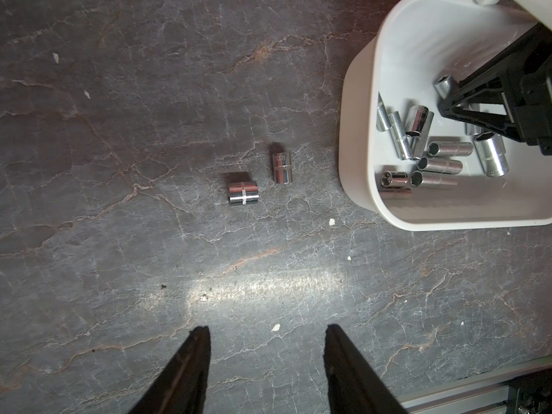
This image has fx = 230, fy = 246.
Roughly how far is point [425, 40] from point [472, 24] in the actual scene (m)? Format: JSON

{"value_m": 0.033}

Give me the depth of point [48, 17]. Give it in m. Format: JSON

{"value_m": 0.160}

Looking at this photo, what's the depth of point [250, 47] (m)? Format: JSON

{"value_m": 0.201}

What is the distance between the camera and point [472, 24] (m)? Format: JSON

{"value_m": 0.202}

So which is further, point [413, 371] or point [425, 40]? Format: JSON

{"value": "point [413, 371]"}

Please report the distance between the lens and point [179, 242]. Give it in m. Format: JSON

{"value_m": 0.203}

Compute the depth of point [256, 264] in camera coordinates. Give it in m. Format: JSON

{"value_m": 0.226}

